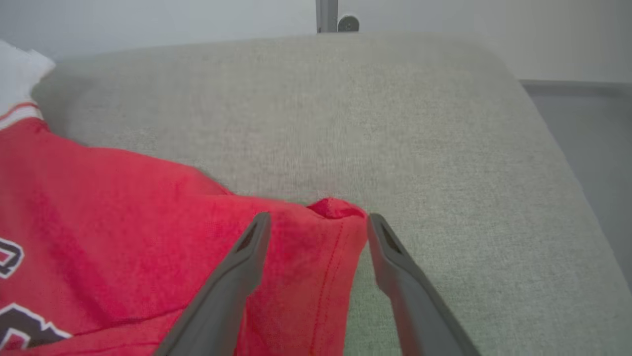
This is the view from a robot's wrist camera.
Q: Is the camera more than 280 millimetres away from point 503,257? (Y/N)
A: N
Q: ok so point 337,13 and point 49,145, which one is further away from the camera in this shot
A: Point 337,13, it's more distant.
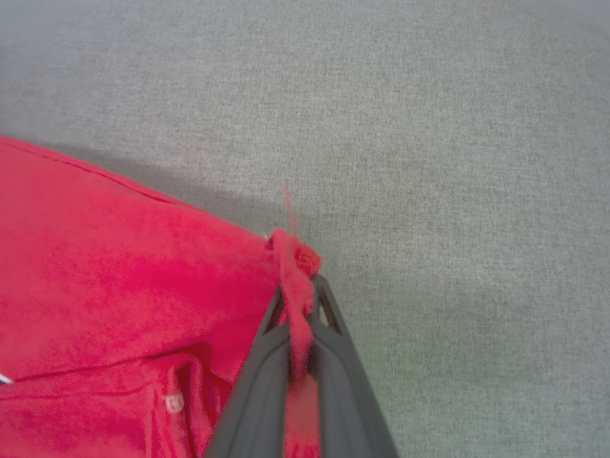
Q: Is the camera more than 100 millimetres away from point 441,164? (Y/N)
A: Y
Q: ok so point 572,387 and point 468,108, which one is further away from the camera in this shot
A: Point 468,108, it's more distant.
